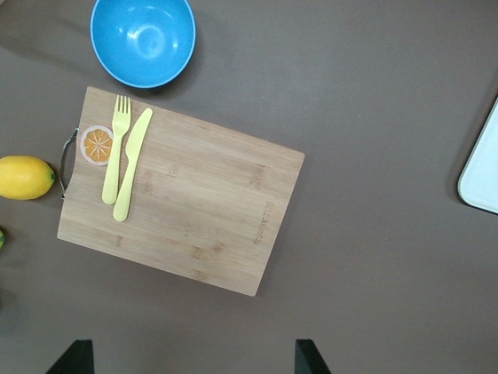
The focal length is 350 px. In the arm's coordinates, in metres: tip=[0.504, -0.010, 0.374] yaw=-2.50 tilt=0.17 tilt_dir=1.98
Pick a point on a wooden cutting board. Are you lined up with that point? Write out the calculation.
Wooden cutting board: at (212, 187)
Where the gripper would land: (219, 196)
Gap right in the picture: about -0.010 m
Gap up in the picture: about 0.014 m
Picture right, in the arm's axes = (cos(yaw), sin(yaw)) = (cos(-2.50), sin(-2.50)) = (-0.801, -0.598)
Picture up, in the arm's axes = (-sin(yaw), cos(yaw)) = (0.598, -0.801)
Move = gap right * picture right + gap up * picture up = -0.010 * (-0.801, -0.598) + 0.014 * (0.598, -0.801) = (0.016, -0.005) m
New position = tip + move = (0.504, -0.010) + (0.016, -0.005) = (0.520, -0.015) m
Distance to move = sqrt(0.016^2 + (-0.005)^2) = 0.017 m
Lined up (within 0.02 m)? 0.017 < 0.02, so yes
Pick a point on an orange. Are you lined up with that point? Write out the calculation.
Orange: at (96, 139)
Where the gripper would land: (219, 196)
Gap right in the picture: about -0.179 m
Gap up in the picture: about 0.086 m
Picture right, in the arm's axes = (cos(yaw), sin(yaw)) = (cos(-2.50), sin(-2.50)) = (-0.801, -0.598)
Picture up, in the arm's axes = (-sin(yaw), cos(yaw)) = (0.598, -0.801)
Move = gap right * picture right + gap up * picture up = -0.179 * (-0.801, -0.598) + 0.086 * (0.598, -0.801) = (0.195, 0.038) m
New position = tip + move = (0.504, -0.010) + (0.195, 0.038) = (0.699, 0.028) m
Distance to move = sqrt(0.195^2 + 0.038^2) = 0.199 m
Lined up (within 0.02 m)? 0.199 >= 0.02, so no
